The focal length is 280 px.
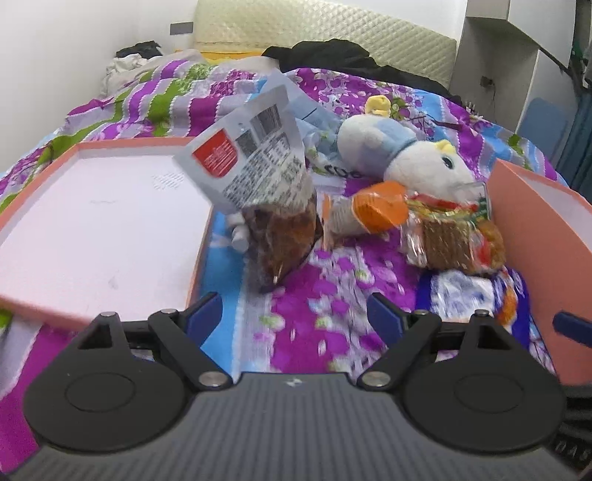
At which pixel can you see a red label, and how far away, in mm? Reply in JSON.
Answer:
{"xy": [216, 154], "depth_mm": 176}

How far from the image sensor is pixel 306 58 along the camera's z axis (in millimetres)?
771

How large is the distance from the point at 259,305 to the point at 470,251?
8.42 inches

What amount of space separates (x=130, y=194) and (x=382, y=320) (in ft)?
1.131

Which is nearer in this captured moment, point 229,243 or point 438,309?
point 438,309

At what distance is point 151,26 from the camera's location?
1.370m

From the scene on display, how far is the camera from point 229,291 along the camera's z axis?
0.237 metres

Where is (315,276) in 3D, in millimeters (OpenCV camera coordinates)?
(18, 42, 260)

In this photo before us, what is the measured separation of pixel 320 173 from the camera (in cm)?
42.7

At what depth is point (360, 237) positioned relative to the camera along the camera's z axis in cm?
31.2

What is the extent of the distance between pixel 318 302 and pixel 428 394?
0.188m

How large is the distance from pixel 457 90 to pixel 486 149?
1.530 m

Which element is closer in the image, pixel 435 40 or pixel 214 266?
pixel 214 266

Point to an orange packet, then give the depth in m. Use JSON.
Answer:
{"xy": [374, 211], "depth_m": 0.275}

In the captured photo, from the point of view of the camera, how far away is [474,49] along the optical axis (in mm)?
1402

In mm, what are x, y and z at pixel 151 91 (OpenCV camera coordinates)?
(-357, -348, 555)

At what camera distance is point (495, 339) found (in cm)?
7.3

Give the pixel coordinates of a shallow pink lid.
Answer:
[44, 296]

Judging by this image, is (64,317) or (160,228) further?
(160,228)

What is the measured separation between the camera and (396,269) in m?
0.281
